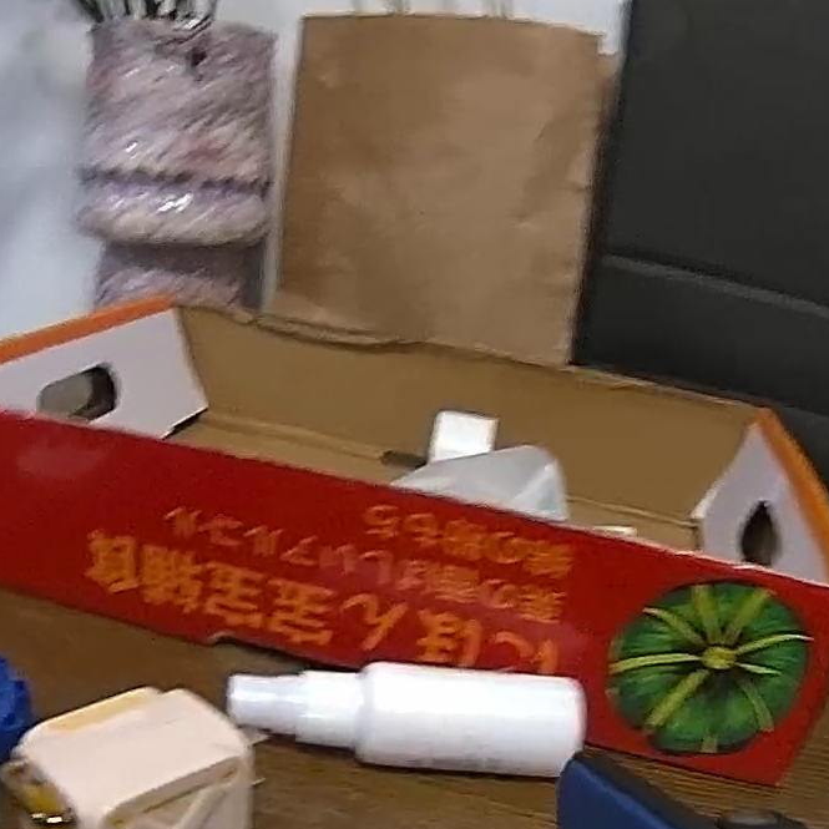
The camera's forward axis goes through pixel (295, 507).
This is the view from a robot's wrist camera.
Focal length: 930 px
Give the translucent plastic bottle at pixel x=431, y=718's coordinates in the camera frame, in m, with axes x right, y down, z forward.
0.041, 0.048, 0.245
How is the small white box-shaped speaker positioned relative to the camera? Give its x, y, z in m, where the axes are x right, y down, z forward.
-0.029, 0.050, 0.178
